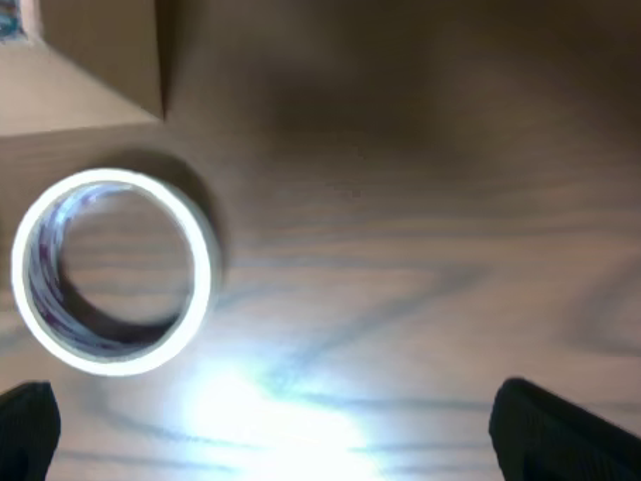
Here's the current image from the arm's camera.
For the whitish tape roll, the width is 90 mm.
